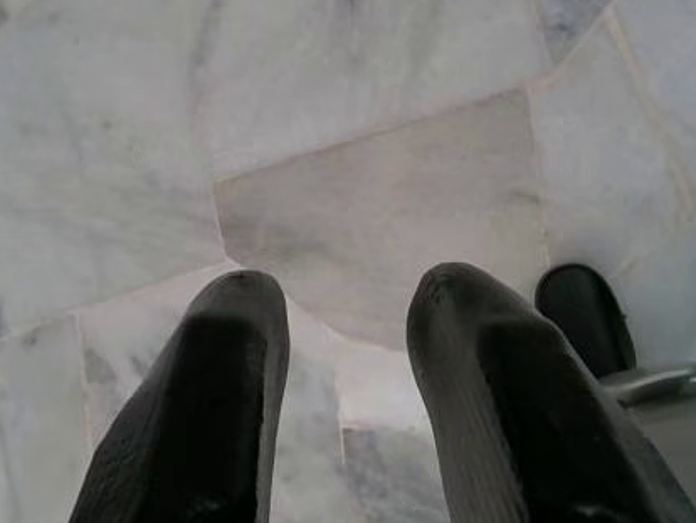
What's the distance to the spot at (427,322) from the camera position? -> about 9.5 centimetres
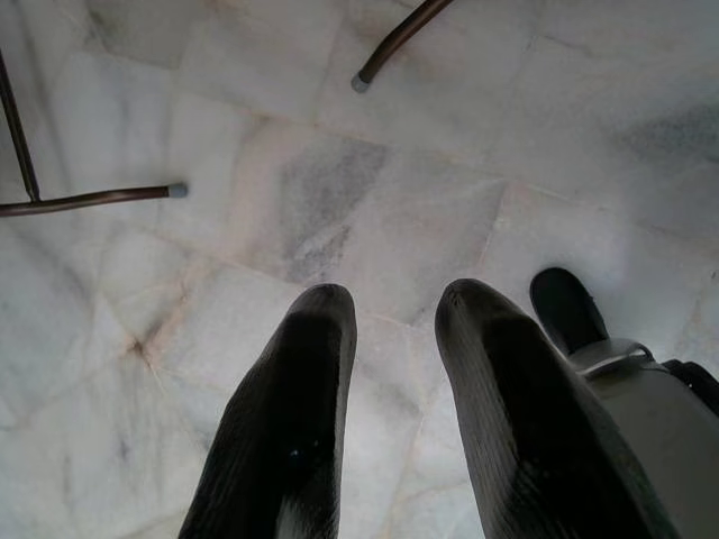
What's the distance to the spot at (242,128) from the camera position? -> about 78.5 centimetres
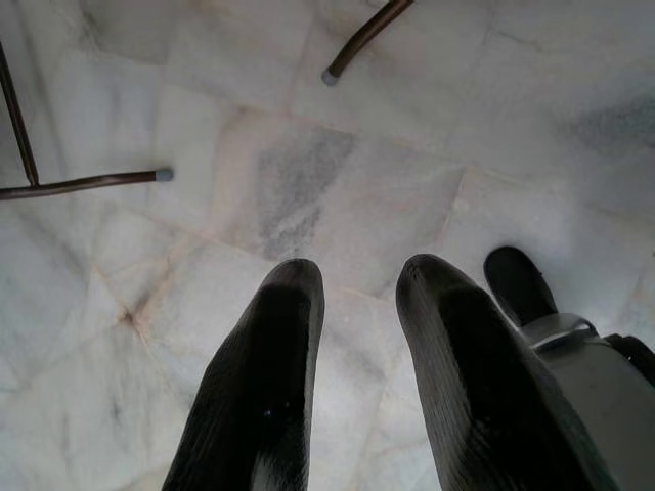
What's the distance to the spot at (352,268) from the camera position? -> about 71.3 centimetres
